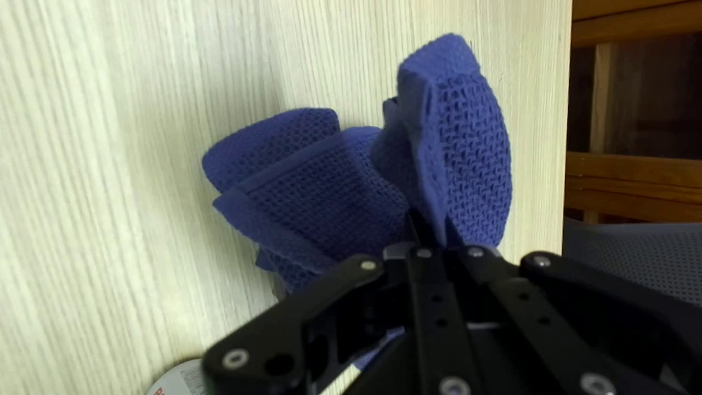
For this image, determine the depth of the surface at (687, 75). Close to 1.59 metres.
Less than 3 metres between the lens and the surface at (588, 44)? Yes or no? yes
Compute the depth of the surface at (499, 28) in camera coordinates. Close to 0.40 metres.
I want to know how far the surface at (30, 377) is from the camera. That's 0.20 metres.
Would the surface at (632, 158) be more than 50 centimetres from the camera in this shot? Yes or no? yes
